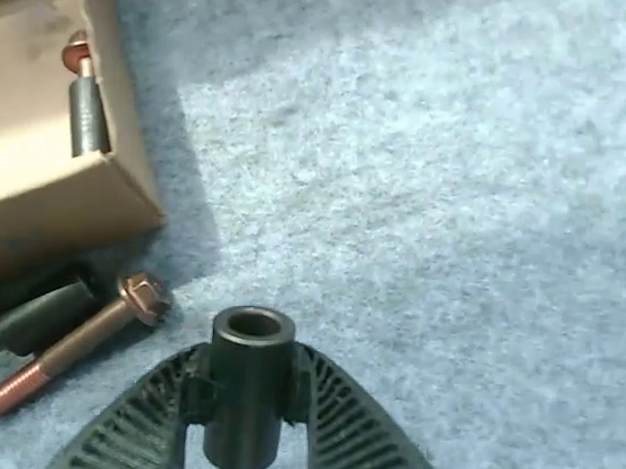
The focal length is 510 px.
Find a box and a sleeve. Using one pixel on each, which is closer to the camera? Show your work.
Box: at (14, 204), depth ≈ 14.8 cm
Sleeve: at (246, 385), depth ≈ 10.7 cm
Depths: 10.7 < 14.8
Closer to the camera: sleeve
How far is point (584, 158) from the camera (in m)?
0.178
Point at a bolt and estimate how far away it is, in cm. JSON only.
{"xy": [72, 351], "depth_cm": 17.4}
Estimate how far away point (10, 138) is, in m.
0.210
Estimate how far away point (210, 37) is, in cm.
21.2
